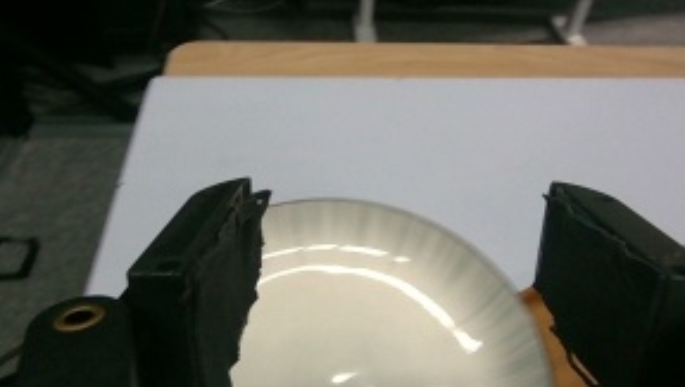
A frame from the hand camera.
Let me know the depth of the point at <279, 224>. (in metres) Round it.
=> 0.27 metres
Where in the image do you see a plate, and how far from the camera (in metres)?
=> <372, 354>, 0.24 metres
